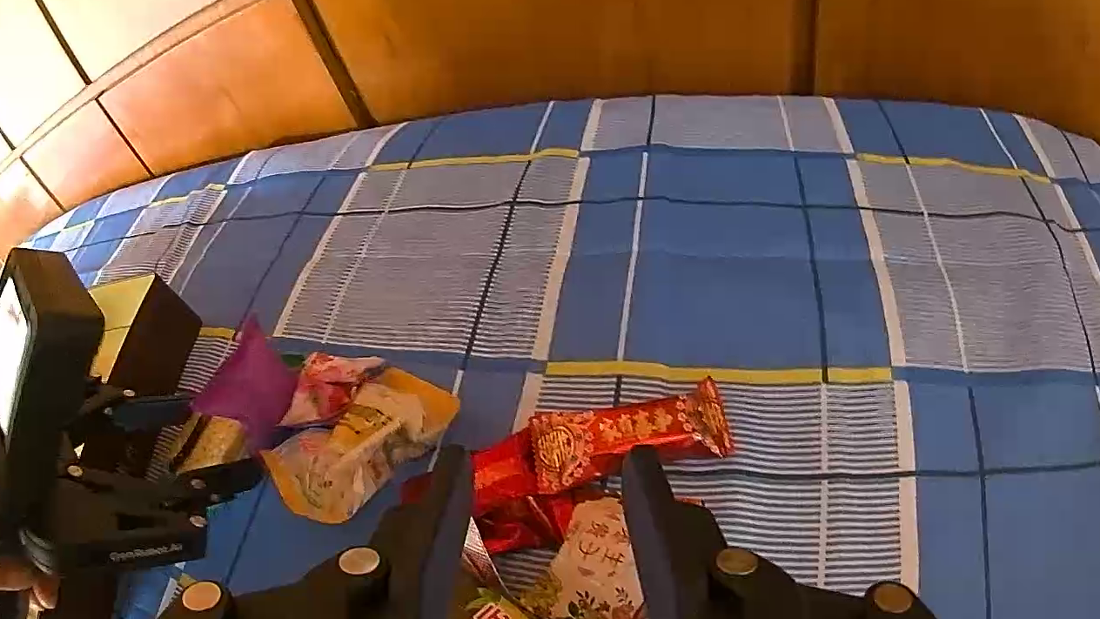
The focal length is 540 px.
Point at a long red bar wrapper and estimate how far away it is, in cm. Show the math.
Pixel: (580, 448)
Opposite edges: (532, 456), (724, 414)
Span in the image = √((724 - 532)² + (456 - 414)²) = 197 px
Physical span ≈ 8.0 cm
Depth = focal length · physical span / span in the image = 540 · 8.0 / 197 = 21.9 cm
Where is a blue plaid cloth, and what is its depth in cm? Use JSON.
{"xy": [975, 334], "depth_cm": 20.1}
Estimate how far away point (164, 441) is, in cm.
27.5
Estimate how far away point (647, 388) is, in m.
0.234
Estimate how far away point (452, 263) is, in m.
0.307
